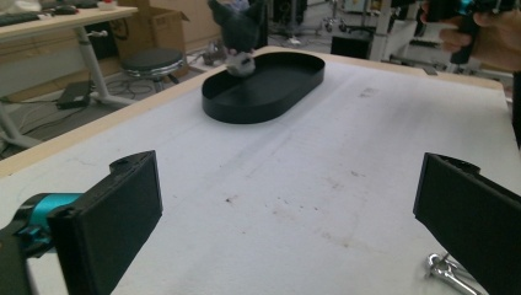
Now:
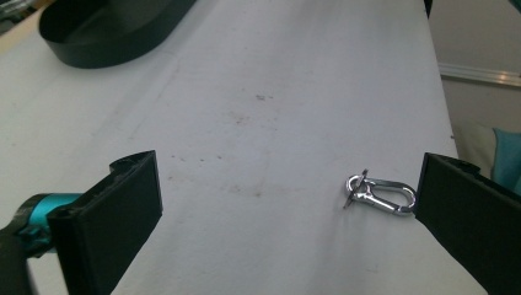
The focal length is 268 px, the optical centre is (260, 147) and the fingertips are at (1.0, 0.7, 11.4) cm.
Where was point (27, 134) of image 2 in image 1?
[176, 154]
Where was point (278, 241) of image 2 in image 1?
[360, 287]
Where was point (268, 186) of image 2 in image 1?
[355, 241]
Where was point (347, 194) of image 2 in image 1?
[428, 268]
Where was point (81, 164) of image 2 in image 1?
[210, 184]
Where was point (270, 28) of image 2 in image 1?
[367, 124]
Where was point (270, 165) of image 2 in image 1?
[358, 226]
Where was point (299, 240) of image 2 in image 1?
[379, 292]
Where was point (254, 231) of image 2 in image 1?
[340, 273]
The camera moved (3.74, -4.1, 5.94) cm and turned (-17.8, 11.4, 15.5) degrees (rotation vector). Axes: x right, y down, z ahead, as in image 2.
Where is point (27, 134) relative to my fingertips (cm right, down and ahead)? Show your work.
Match in image 1: (176, 154)
Lens distortion: small
With the camera's turn undone = (176, 154) rotated by (17.8, -11.4, -15.5) degrees = (103, 100)
Shift in x = 103 - 27 = 76 px
Pixels from centre = 103 - 260 = -157 px
Depth = (focal length * move right - pixels from centre * move ahead) / shift = (268 * 3.74 - (-157) * 5.94) / 76 = (1002.32 - (-932.58)) / 76 = 1934.9 / 76 = 25.5 cm
Right of the camera ~ -22.5 cm
Down from the camera ~ -1.2 cm
From the fingertips = (right, down, depth) - fingertips = (-22.5, -1.2, 25.5) - (1.0, 0.7, 11.4) = (-23.5, -1.9, 14.1) cm
Is that point where the fingertips would close? no
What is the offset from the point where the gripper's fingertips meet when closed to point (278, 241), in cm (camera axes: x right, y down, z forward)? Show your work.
Match in image 1: (360, 287)
Lens distortion: small
With the camera's turn undone = (360, 287) rotated by (17.8, -11.4, -15.5) degrees = (315, 169)
Shift in y = 169 - 241 = -72 px
Pixels from centre = 169 - 147 = 22 px
Depth = (focal length * move down - pixels from centre * move ahead) / shift = (268 * (-4.1) - 22 * 5.94) / (-72) = (-1098.8 - 130.68) / (-72) = -1229.48 / (-72) = 17.1 cm
Right of the camera = (x - centre x) * depth / focal length = (278 - 260) * 17.1 / 268 = 1.1 cm
Down from the camera = (y - centre y) * depth / focal length = (241 - 147) * 17.1 / 268 = 6.0 cm
From the fingertips = (right, down, depth) - fingertips = (1.1, 6.0, 17.1) - (1.0, 0.7, 11.4) = (0.1, 5.3, 5.7) cm
Is that point where the fingertips would close? no
